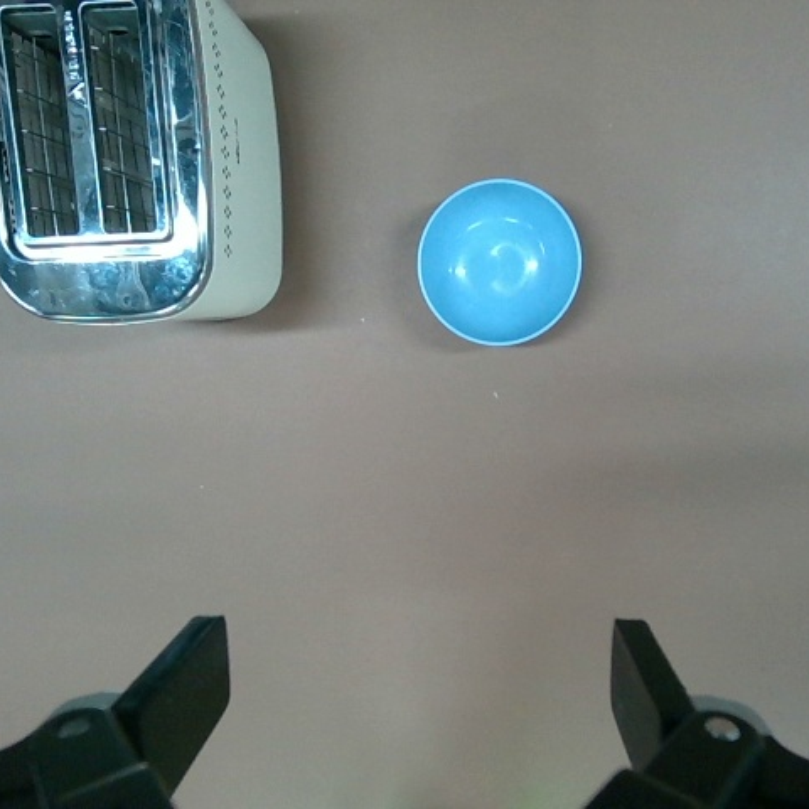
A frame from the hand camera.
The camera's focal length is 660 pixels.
<question>Estimate the blue bowl at (x=498, y=251)'s real width, not how big it looks in the image.</question>
<answer>13.7 cm</answer>
<question>Depth of the blue bowl at (x=498, y=251) from the viewer?</question>
<answer>57.1 cm</answer>
